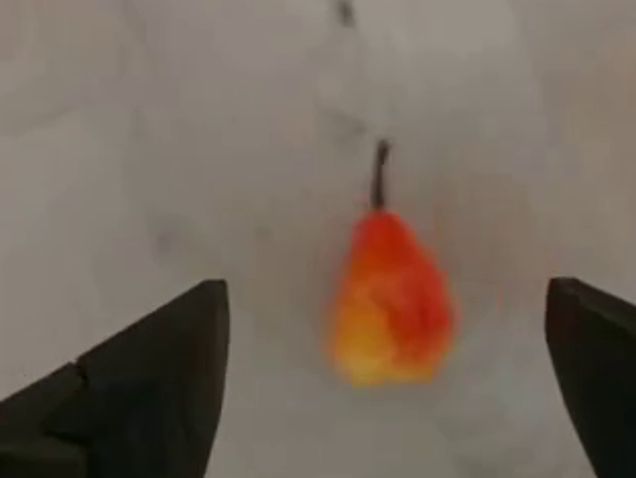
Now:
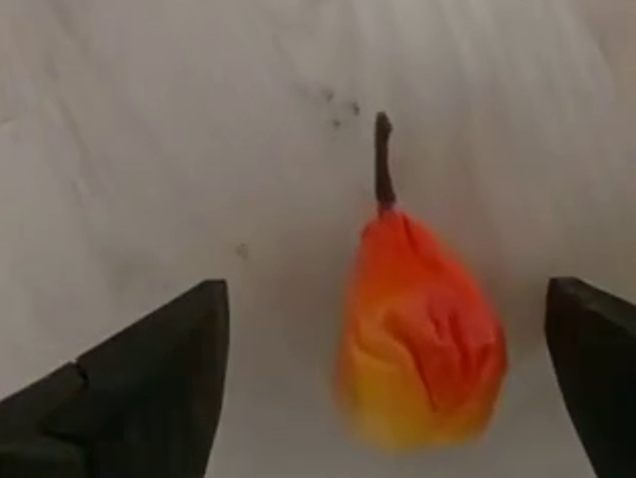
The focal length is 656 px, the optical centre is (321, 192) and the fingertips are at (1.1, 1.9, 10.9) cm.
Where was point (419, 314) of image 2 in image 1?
[396, 288]
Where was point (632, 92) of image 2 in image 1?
[568, 138]
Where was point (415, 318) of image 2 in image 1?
[393, 290]
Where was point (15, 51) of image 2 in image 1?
[91, 52]
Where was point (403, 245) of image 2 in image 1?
[389, 237]
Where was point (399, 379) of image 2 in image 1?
[375, 335]
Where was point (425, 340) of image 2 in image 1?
[399, 307]
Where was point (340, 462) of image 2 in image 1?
[320, 396]
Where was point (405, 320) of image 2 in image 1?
[385, 292]
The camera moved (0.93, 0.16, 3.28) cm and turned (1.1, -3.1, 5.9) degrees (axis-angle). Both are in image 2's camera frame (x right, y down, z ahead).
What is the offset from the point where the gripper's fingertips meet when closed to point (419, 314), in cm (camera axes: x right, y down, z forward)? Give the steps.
Match in image 1: (396, 288)
Lens distortion: small
Corrected for the turn = (396, 288) rotated by (-1.1, 3.1, -5.9) degrees = (443, 292)
Parallax in x = 443 - 419 = 24 px
Pixels from centre = 443 - 321 = 122 px
Depth = (focal length * move right - pixels from centre * move ahead) / parallax = (656 * 0.93 - 122 * 3.28) / 24 = (610.08 - 400.16) / 24 = 209.92 / 24 = 8.7 cm
Right of the camera = (x - centre x) * depth / focal length = (419 - 321) * 8.7 / 656 = 1.3 cm
Down from the camera = (y - centre y) * depth / focal length = (314 - 192) * 8.7 / 656 = 1.6 cm
Offset = (right, down, depth) - fingertips = (1.3, 1.6, 8.7) - (1.1, 1.9, 10.9) = (0.2, -0.3, -2.2) cm
Would the fingertips close on that exact spot? yes
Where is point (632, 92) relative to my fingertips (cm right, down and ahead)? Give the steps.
Match in image 1: (568, 138)
Lens distortion: small
Corrected for the turn = (568, 138) rotated by (-1.1, 3.1, -5.9) degrees = (602, 122)
Parallax in x = 602 - 632 = -30 px
Pixels from centre = 602 - 321 = 281 px
Depth = (focal length * move right - pixels from centre * move ahead) / parallax = (656 * 0.93 - 281 * 3.28) / (-30) = (610.08 - 921.68) / (-30) = -311.6 / (-30) = 10.4 cm
Right of the camera = (x - centre x) * depth / focal length = (632 - 321) * 10.4 / 656 = 4.9 cm
Down from the camera = (y - centre y) * depth / focal length = (92 - 192) * 10.4 / 656 = -1.6 cm
Offset = (right, down, depth) - fingertips = (4.9, -1.6, 10.4) - (1.1, 1.9, 10.9) = (3.8, -3.5, -0.5) cm
Would the fingertips close on that exact spot? no
